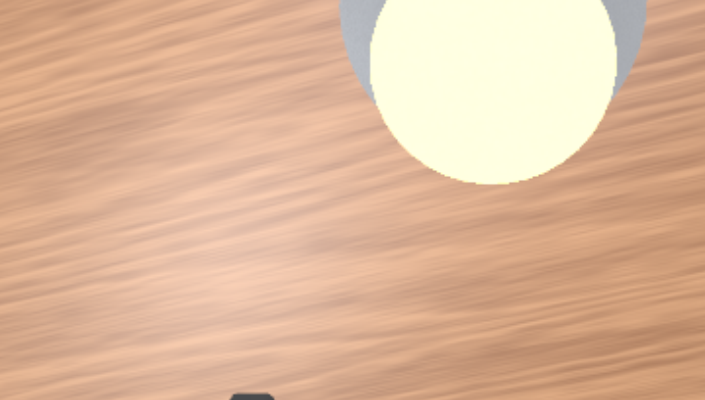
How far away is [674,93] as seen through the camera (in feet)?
0.746

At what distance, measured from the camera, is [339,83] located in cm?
24.4

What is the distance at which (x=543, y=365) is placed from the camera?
27.0cm

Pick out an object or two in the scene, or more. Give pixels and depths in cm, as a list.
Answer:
- bottle (492, 12): 9.2 cm

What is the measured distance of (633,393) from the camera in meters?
0.269

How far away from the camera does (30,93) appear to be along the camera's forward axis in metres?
0.263

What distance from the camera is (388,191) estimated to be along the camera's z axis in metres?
0.255
